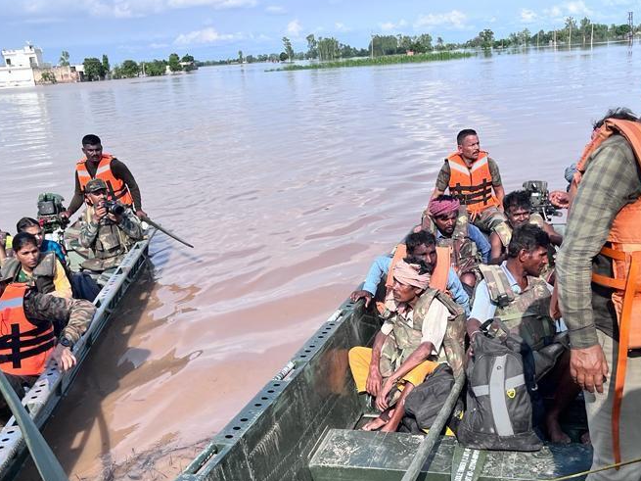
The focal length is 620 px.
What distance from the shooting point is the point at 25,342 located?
4.44 metres

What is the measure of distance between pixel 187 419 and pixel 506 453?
111 inches

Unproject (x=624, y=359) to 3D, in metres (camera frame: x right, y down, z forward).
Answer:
(1.02, 0.40, 2.01)

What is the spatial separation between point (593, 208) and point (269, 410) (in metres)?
1.58

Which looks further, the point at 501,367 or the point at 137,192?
the point at 137,192

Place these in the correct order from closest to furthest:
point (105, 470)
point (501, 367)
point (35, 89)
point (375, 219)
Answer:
1. point (501, 367)
2. point (105, 470)
3. point (375, 219)
4. point (35, 89)

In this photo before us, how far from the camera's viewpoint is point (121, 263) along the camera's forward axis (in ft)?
21.9

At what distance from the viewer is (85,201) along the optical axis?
7.44m

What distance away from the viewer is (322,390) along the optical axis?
10.9ft

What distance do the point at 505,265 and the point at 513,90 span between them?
26135mm

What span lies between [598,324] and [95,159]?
646 cm

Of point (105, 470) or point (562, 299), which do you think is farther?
point (105, 470)

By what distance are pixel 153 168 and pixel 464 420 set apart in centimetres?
1405

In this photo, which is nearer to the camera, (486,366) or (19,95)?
(486,366)

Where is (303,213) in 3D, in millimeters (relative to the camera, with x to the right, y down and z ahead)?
(-271, -456, 10768)

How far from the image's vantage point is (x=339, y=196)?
38.6ft

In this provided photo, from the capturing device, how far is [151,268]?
8765mm

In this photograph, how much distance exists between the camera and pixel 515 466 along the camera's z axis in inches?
108

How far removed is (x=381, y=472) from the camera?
9.36 ft

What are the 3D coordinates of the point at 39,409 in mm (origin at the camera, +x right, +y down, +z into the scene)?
(-1701, 1035, 3874)

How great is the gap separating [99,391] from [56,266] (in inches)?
45.7

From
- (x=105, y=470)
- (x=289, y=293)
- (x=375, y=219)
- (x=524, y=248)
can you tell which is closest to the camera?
(x=524, y=248)

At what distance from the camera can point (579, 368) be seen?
2.07 metres
